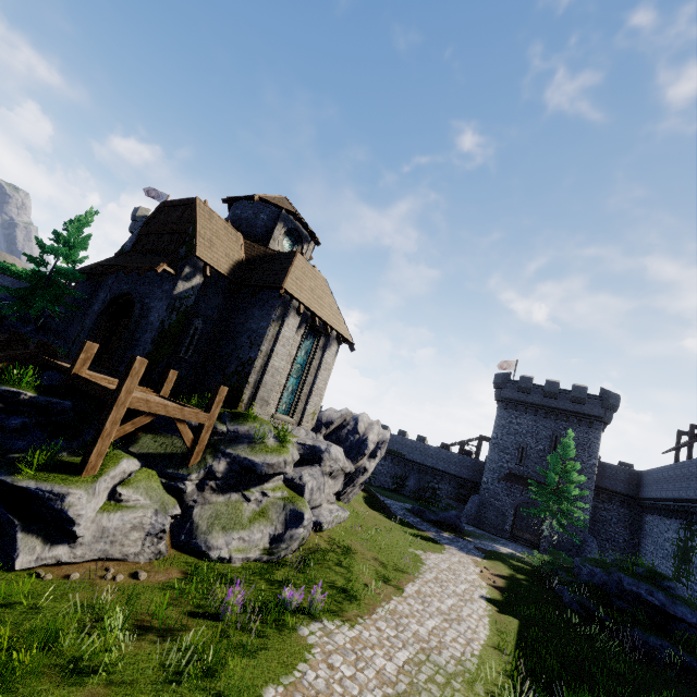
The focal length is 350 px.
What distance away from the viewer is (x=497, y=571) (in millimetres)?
21391

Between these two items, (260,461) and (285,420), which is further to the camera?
(285,420)

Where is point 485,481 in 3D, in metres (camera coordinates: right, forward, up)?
(14.98, 38.19, -14.62)

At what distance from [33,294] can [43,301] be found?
1295mm

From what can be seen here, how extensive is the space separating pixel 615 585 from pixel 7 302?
3826cm

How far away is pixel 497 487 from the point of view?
3750cm

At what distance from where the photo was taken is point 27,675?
5.24m

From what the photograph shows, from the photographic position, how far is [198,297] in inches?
624

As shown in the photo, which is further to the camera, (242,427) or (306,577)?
(242,427)

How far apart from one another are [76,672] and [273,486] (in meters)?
7.75

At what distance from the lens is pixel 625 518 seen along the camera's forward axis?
34.2 metres

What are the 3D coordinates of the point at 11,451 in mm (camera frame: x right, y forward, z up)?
(-8470, 8758, -2586)

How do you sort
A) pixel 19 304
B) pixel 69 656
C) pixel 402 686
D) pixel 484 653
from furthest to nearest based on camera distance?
pixel 19 304 > pixel 484 653 > pixel 402 686 > pixel 69 656

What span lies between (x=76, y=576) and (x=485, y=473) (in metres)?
38.4

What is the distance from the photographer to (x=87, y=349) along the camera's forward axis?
11.0 meters

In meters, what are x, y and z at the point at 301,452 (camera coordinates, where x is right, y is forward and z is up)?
(-2.14, 15.72, -4.69)

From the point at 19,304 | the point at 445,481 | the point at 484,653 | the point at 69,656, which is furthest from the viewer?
the point at 445,481

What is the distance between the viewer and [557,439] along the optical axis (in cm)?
3644

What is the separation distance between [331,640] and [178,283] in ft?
44.4

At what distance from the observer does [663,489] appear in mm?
26906

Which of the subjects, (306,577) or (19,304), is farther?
(19,304)

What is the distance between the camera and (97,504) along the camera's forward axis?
8812 millimetres

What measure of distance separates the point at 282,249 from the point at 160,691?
19.2 metres
